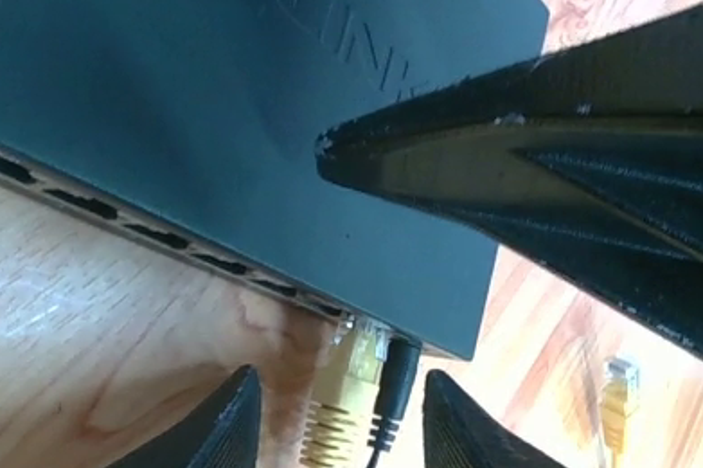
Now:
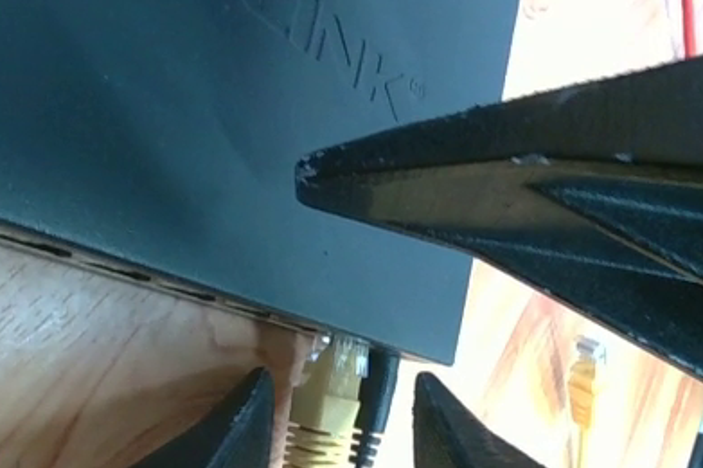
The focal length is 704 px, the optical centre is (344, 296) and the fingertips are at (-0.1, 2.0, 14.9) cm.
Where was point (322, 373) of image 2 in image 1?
[344, 355]
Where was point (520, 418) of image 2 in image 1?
[548, 436]
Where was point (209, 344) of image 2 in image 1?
[240, 321]
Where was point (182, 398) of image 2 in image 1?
[212, 368]
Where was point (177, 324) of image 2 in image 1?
[211, 299]
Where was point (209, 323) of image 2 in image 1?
[241, 301]
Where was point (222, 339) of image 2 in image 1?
[252, 318]
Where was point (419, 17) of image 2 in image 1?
[446, 31]
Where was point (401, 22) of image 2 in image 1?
[428, 34]
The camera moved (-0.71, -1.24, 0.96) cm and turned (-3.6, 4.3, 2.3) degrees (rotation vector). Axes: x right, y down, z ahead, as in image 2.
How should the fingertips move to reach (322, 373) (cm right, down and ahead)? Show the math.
Same point in image 1: (344, 355)
Lens distortion: small
With the camera's turn undone = (344, 355) rotated by (3.6, -4.3, -2.3) degrees = (293, 312)
Disparity in y = 312 - 373 = -61 px
Pixels from centre = 312 - 296 = 16 px
Depth = (focal length · move down - pixels from centre · move ahead) / disparity = (704 · (-1.24) - 16 · 0.96) / (-61) = (-872.96 - 15.36) / (-61) = -888.32 / (-61) = 14.6 cm
Right of the camera = (x - centre x) · depth / focal length = (322 - 344) · 14.6 / 704 = -0.5 cm
Down from the camera = (y - centre y) · depth / focal length = (373 - 296) · 14.6 / 704 = 1.6 cm
From the fingertips = (right, down, depth) - fingertips = (-0.5, 1.6, 14.6) - (-0.1, 2.0, 14.9) = (-0.4, -0.4, -0.3) cm
Between the fingers? yes
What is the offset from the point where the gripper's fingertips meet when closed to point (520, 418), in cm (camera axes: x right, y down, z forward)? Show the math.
Same point in image 1: (548, 436)
Lens distortion: small
With the camera's turn undone = (548, 436) rotated by (3.6, -4.3, -2.3) degrees = (495, 381)
Disparity in y = 381 - 418 = -37 px
Pixels from centre = 381 - 296 = 85 px
Depth = (focal length · move down - pixels from centre · move ahead) / disparity = (704 · (-1.24) - 85 · 0.96) / (-37) = (-872.96 - 81.6) / (-37) = -954.56 / (-37) = 25.8 cm
Right of the camera = (x - centre x) · depth / focal length = (520 - 344) · 25.8 / 704 = 6.5 cm
Down from the camera = (y - centre y) · depth / focal length = (418 - 296) · 25.8 / 704 = 4.5 cm
From the fingertips = (right, down, depth) - fingertips = (6.5, 4.5, 25.8) - (-0.1, 2.0, 14.9) = (6.6, 2.5, 10.9) cm
Between the fingers? no
